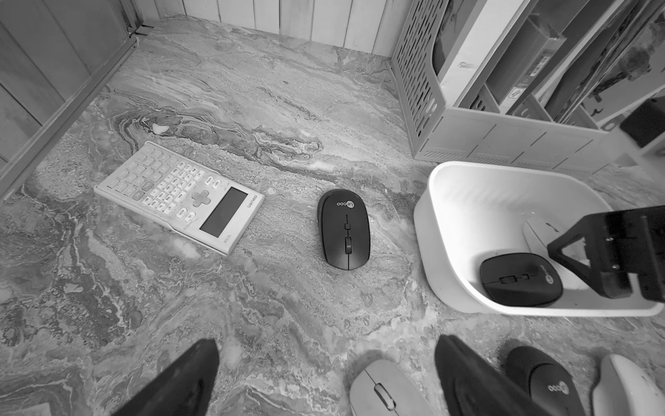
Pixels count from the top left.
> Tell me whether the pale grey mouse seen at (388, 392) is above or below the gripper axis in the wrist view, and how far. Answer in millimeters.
122 down
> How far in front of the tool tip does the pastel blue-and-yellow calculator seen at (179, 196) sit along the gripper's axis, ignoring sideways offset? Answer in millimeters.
174
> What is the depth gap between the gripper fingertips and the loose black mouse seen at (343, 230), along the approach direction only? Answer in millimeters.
159
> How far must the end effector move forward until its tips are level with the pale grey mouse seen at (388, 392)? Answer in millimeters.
46
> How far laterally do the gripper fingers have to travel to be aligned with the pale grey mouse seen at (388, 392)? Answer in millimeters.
51 right
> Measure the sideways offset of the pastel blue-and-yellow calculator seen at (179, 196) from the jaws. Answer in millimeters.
162 left
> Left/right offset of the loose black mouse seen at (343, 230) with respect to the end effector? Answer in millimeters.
18 right
